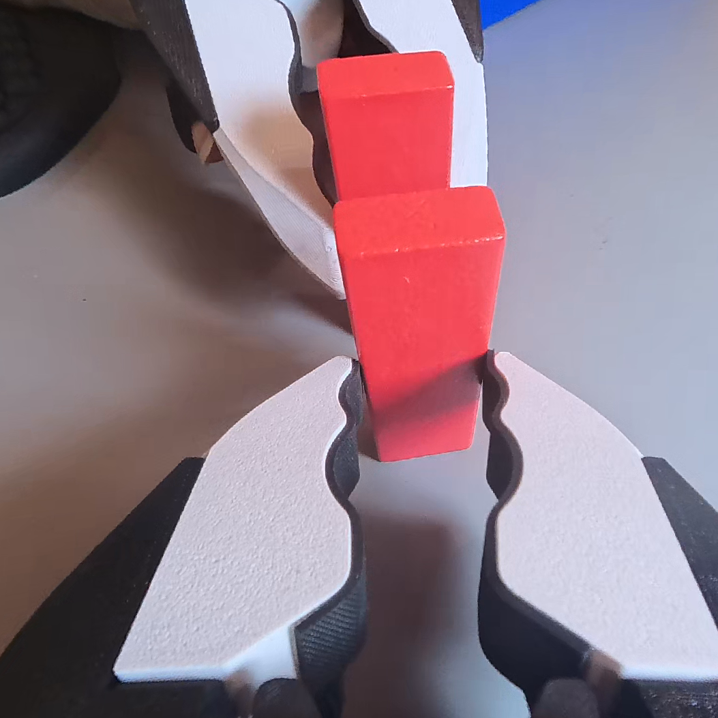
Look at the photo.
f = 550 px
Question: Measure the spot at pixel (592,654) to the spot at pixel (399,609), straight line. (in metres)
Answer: About 0.095m apart.

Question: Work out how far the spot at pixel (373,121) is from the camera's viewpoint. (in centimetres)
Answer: 12.7cm or so.

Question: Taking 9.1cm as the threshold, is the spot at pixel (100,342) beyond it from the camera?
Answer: yes

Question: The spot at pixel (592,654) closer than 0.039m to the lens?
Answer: no

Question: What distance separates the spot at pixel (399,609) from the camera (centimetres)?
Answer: About 14.6cm from the camera.

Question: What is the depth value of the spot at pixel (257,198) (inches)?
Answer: It's roughly 6.4in from the lens.

